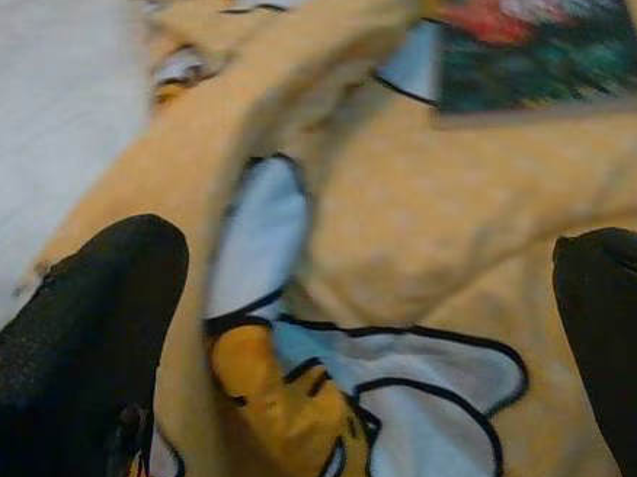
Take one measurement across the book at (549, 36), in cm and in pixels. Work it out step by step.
Physical span ≈ 13.8 cm
Edge pixels: (441, 47), (636, 29)
Apparent span = √((636 - 441)² + (47 - 29)²) = 196 px
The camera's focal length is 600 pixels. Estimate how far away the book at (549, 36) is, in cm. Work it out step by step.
Depth = focal length × physical span / apparent span = 600 × 13.8 / 196 = 42.2 cm
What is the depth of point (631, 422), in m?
0.079
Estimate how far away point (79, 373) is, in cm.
6.4
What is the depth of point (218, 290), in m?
0.358
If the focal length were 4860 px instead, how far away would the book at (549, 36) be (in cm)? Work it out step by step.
Depth = focal length × physical span / apparent span = 4860 × 13.8 / 196 = 342.2 cm
